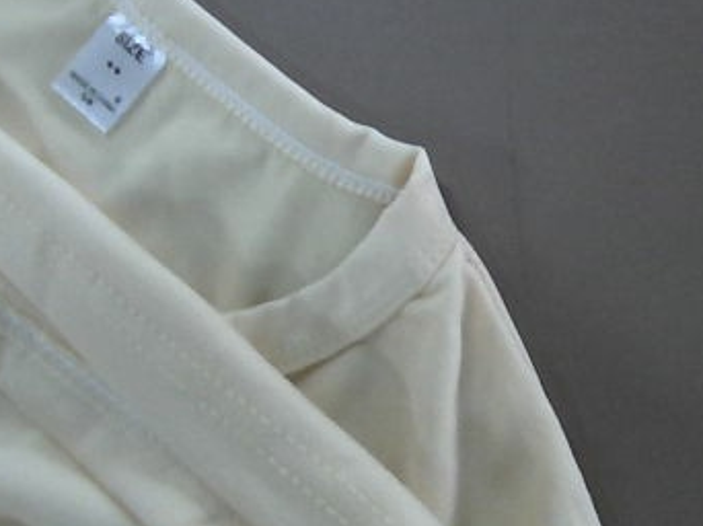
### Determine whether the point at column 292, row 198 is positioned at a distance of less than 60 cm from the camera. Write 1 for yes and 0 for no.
1

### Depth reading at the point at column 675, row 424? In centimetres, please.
About 21.3 cm from the camera.

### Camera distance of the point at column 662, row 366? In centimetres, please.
21.5 cm, roughly.

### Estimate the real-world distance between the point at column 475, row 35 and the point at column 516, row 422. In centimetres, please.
About 9.4 cm, straight-line.

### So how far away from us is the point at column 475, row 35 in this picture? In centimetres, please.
Close to 23.0 cm.

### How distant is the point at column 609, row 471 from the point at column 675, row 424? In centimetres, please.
Looks like 1.9 cm.

